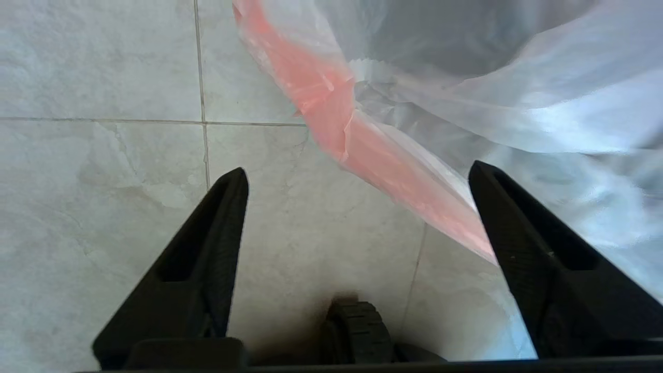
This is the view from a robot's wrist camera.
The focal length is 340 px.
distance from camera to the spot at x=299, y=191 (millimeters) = 450
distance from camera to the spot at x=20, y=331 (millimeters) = 432
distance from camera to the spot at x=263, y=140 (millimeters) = 406
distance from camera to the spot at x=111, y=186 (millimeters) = 382
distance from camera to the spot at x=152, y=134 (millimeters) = 368
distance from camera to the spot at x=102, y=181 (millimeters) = 377
